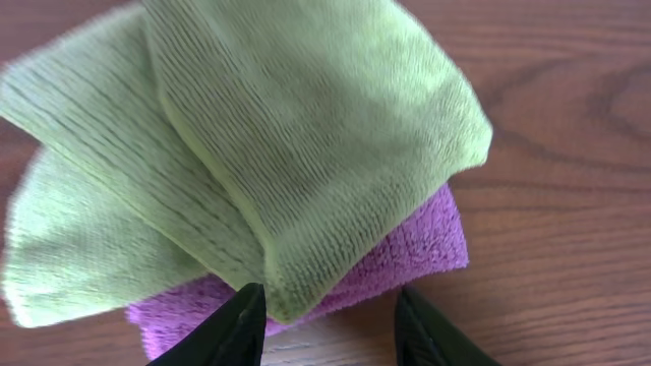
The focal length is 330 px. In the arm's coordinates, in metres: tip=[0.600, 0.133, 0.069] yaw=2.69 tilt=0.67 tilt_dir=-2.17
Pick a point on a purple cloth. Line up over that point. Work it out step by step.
Purple cloth: at (421, 250)
Spot straight below the gripper: (319, 294)
Gap right in the image ≈ 0.051 m
Gap up in the image ≈ 0.016 m
Image right, in the arm's axes = (cos(yaw), sin(yaw)) = (cos(2.69), sin(2.69)) = (-0.900, 0.436)
Image up, in the arm's axes = (-sin(yaw), cos(yaw)) = (-0.436, -0.900)
Move = gap right × image right + gap up × image up = 0.051 × (-0.900, 0.436) + 0.016 × (-0.436, -0.900) = (-0.053, 0.008) m
Target = tip + move = (0.600, 0.133) + (-0.053, 0.008) = (0.547, 0.141) m
Distance to move = √((-0.053)² + 0.008²) = 0.054 m
Lined up before the move (within 0.02 m)? 0.054 ≥ 0.02, so no
